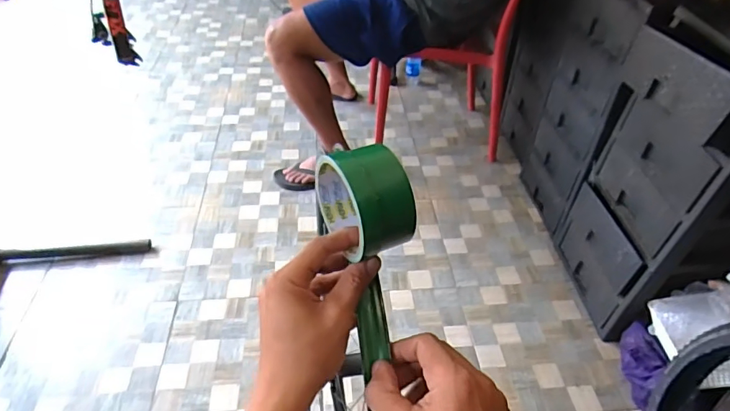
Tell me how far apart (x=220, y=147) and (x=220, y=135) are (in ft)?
0.298

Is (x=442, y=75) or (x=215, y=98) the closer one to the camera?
(x=215, y=98)

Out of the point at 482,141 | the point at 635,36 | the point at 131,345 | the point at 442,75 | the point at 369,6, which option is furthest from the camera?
the point at 442,75

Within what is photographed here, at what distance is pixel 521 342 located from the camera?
51.84 inches

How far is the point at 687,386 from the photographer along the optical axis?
3.121 ft

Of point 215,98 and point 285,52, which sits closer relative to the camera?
point 285,52

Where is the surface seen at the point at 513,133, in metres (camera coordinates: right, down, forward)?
(0.607, -0.295, 2.002)

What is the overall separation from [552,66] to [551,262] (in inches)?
24.70

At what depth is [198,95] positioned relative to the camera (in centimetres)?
223.9

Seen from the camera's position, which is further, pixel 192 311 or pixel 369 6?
pixel 369 6

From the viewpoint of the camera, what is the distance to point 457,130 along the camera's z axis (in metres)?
2.127

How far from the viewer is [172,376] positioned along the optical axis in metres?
1.211

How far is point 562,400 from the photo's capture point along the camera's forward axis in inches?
47.12

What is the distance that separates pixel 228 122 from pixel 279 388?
1.895 meters

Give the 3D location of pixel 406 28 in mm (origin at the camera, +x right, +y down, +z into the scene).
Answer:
(130, -559, 1546)

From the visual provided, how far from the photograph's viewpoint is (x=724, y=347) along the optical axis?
0.828 metres

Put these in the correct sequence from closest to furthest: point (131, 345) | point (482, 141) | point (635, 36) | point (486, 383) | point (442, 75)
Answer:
point (486, 383) → point (635, 36) → point (131, 345) → point (482, 141) → point (442, 75)

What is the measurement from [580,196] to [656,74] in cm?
46.5

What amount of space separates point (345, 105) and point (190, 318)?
122.0cm

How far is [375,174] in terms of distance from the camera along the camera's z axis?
0.364 meters

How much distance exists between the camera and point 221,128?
6.742 ft

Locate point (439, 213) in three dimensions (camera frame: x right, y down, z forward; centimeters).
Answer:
(25.7, 2.7, 168.4)

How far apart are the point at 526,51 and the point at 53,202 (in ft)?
6.028
